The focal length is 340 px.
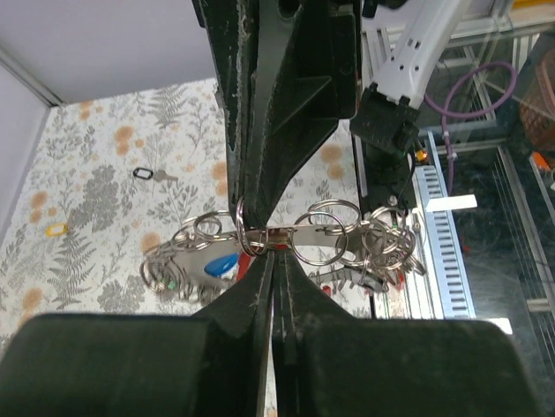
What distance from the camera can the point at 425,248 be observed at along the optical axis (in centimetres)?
50.0

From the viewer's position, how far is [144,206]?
2.121 ft

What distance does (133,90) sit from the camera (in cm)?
85.5

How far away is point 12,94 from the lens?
30.83 inches

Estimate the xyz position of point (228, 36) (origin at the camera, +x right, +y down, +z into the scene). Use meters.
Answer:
(-0.018, -0.063, 0.127)

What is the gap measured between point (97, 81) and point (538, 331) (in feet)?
3.22

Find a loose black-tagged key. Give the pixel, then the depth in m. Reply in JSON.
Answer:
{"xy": [147, 173], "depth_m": 0.680}

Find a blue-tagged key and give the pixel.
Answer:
[221,263]

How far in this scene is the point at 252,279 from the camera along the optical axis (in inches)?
4.07

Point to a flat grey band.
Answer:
(300, 236)

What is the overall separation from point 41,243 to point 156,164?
0.883ft

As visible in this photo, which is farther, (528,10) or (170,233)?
(528,10)

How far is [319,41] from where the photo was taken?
14.7 centimetres

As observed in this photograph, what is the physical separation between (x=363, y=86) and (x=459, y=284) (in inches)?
15.65

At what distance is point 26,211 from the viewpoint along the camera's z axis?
27.93 inches

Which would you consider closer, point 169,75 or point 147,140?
point 147,140

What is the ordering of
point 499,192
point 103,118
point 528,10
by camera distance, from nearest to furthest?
point 499,192, point 528,10, point 103,118

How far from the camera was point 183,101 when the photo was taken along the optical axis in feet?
2.45

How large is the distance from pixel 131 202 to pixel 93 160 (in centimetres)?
16.2

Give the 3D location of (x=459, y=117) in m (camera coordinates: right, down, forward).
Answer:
(0.304, -0.153, 0.569)
